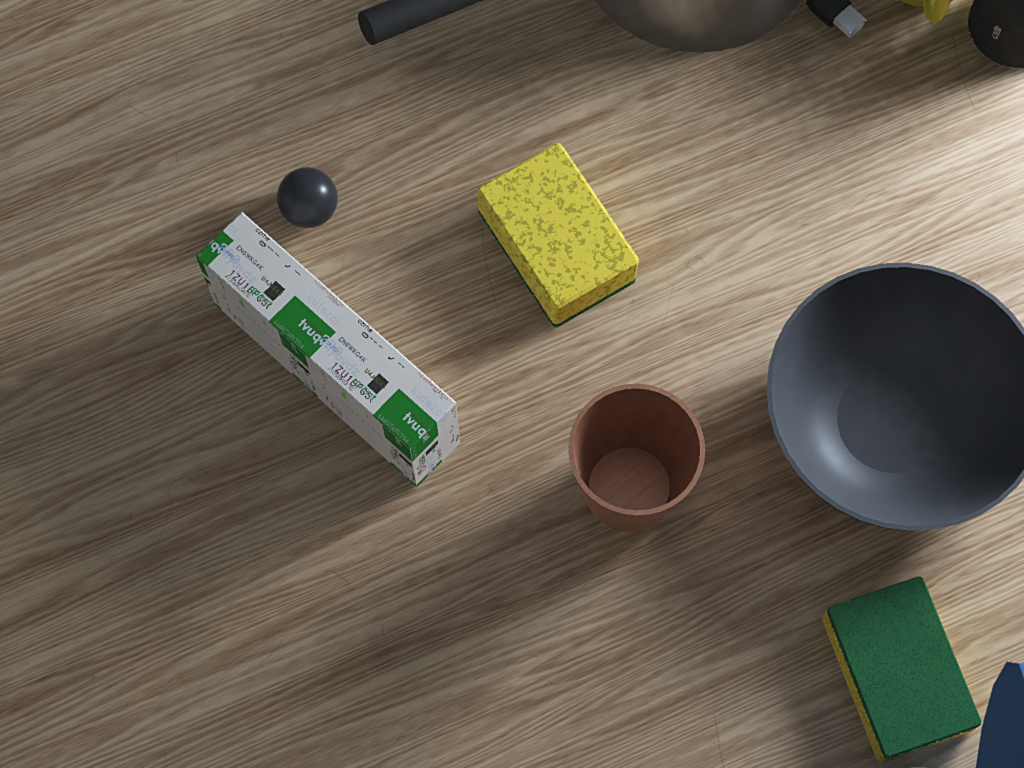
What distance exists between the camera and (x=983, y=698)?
126.6 cm

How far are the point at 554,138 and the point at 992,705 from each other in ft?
2.167

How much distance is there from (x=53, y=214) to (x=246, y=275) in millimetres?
183

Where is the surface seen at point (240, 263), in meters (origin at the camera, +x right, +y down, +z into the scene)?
(-0.166, -0.074, 1.262)

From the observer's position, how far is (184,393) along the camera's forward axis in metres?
1.328

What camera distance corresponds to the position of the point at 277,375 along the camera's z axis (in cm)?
133.1

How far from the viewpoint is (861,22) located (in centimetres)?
139.3

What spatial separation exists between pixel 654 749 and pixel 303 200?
1.351 ft

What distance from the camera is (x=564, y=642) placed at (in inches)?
50.29

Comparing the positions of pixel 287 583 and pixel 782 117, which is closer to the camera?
pixel 287 583

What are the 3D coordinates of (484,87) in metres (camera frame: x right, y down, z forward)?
(-0.019, -0.200, 1.394)

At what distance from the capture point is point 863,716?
49.23 inches

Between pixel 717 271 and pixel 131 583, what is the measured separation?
1.398ft

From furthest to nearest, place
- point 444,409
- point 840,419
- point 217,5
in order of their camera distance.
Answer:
1. point 217,5
2. point 840,419
3. point 444,409

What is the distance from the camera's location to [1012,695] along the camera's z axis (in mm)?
777

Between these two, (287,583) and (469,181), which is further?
(469,181)

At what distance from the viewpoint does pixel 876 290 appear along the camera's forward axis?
1.307 metres
